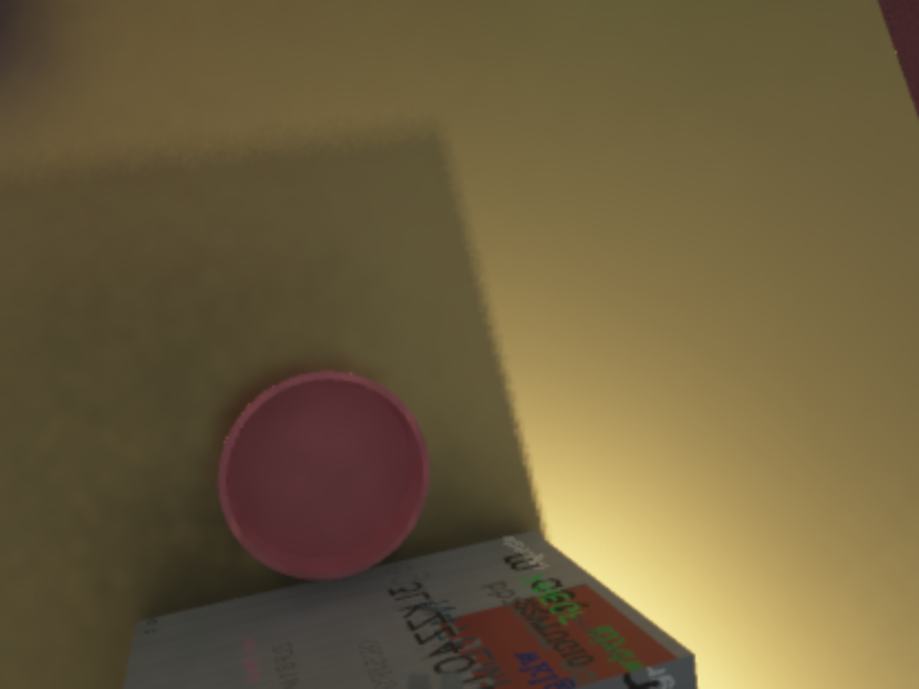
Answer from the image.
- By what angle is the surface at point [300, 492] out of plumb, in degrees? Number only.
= 90
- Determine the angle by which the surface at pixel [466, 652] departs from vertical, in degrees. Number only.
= 0
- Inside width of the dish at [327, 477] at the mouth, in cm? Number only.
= 5.9
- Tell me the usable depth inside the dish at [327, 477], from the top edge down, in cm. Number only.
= 1.0
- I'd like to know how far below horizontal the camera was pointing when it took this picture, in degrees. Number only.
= 73
